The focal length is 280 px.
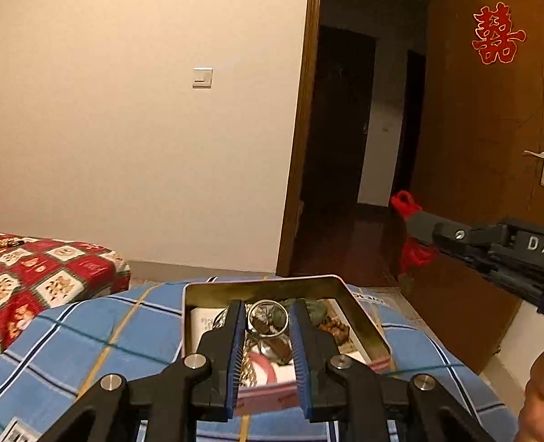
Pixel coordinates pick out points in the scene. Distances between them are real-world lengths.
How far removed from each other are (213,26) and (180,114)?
455mm

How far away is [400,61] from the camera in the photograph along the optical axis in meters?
2.540

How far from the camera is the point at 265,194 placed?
1323mm

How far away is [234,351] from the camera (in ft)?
0.273

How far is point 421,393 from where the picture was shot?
0.058 meters

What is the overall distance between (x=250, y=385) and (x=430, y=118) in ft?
5.364

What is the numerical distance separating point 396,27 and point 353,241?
8.307 feet

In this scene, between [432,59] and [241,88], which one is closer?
[241,88]

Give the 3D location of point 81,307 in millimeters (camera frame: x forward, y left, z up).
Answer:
(276, 237, -104)

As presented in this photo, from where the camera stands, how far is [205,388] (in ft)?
0.217

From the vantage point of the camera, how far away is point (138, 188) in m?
1.240

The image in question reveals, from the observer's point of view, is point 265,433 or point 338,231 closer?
point 265,433

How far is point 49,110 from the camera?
1029 mm

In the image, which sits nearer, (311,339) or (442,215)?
(311,339)

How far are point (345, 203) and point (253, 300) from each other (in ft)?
9.413

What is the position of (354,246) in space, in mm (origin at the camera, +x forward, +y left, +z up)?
(2211, -672, -203)

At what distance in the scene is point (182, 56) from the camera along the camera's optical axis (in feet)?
3.490

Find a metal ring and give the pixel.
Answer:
[269, 316]
